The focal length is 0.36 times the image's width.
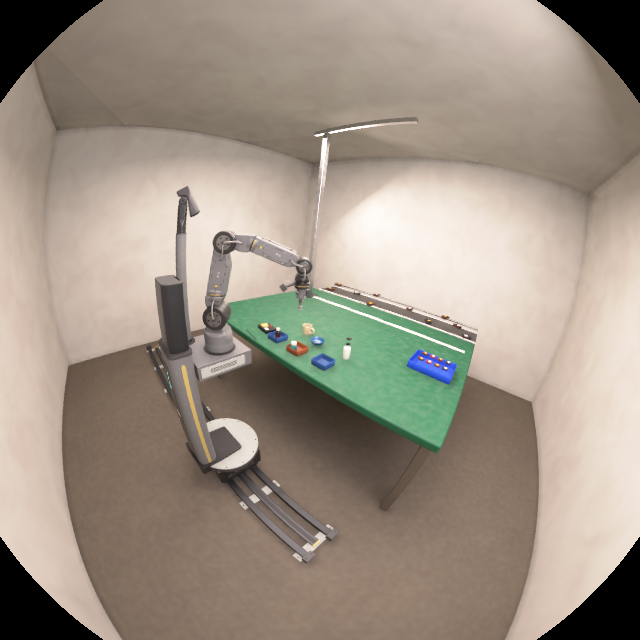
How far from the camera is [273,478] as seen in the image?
1293 millimetres

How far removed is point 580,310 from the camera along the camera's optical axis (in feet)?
4.581

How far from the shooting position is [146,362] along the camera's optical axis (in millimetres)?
2198

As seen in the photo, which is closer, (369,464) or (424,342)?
(369,464)

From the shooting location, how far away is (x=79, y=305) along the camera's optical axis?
1696 mm

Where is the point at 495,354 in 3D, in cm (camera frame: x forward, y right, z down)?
(245.8, 233.0, 45.8)

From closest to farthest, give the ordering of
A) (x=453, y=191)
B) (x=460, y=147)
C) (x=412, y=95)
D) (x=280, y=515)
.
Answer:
(x=280, y=515) < (x=412, y=95) < (x=460, y=147) < (x=453, y=191)

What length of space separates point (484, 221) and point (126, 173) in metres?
4.370

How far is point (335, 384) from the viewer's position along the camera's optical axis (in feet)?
3.767

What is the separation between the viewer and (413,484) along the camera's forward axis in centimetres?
129.1

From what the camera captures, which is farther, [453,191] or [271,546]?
[453,191]

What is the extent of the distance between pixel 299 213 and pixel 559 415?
477.8cm

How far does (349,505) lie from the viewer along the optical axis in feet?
3.764

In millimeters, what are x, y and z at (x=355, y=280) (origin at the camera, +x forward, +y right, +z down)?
(3709, 576, -640)

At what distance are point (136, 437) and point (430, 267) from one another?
3.742 meters

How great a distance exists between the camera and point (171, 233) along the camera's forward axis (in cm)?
241.8

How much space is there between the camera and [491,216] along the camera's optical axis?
2143mm

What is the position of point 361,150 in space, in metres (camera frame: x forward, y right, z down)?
(2.710, 0.600, -2.449)

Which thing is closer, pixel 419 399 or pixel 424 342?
pixel 419 399

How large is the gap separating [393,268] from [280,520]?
10.603ft

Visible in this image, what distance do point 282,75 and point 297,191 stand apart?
265.4 centimetres

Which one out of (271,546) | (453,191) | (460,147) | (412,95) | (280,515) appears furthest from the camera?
(453,191)

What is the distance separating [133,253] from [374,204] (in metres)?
3.403
